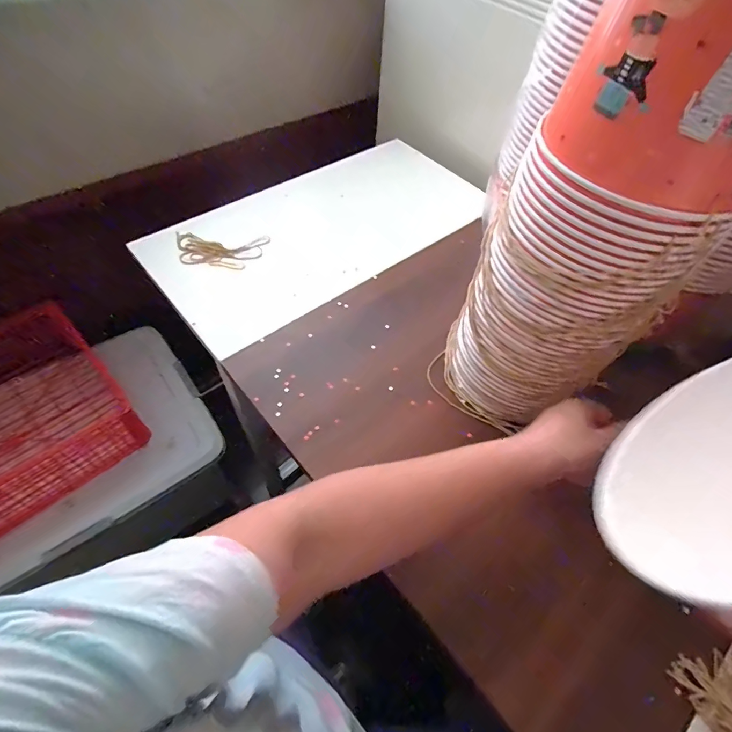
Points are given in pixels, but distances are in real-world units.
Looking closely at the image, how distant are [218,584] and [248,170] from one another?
98.4cm

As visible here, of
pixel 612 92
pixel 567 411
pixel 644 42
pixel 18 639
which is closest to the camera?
pixel 18 639

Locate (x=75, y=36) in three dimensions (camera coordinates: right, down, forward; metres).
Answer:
(-0.318, -0.361, 0.457)

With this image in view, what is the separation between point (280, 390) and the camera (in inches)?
20.00

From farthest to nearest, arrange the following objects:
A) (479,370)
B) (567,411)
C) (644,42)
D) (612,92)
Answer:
(479,370) → (567,411) → (612,92) → (644,42)

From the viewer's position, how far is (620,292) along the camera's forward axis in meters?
0.334

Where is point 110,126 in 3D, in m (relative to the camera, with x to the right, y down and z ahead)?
(-0.404, -0.379, 0.661)

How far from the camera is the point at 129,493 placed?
0.822 metres

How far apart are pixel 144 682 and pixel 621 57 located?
0.428m

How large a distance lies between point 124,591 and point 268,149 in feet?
3.347

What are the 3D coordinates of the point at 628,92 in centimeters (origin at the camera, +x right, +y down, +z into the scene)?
(16.0, -16.7, 25.4)

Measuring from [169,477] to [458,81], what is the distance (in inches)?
43.96

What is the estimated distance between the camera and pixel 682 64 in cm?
22.9

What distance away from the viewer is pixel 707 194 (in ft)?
0.880

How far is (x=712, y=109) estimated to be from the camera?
0.235m

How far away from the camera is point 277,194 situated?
755 mm

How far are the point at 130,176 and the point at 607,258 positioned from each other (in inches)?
33.87

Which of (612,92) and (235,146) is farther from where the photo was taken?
(235,146)

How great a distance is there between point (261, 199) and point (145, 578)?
0.659 metres

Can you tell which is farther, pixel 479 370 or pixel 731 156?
pixel 479 370

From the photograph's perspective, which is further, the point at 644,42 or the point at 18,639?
the point at 644,42

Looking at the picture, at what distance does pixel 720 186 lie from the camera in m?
0.262

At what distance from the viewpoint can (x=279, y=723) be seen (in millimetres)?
273
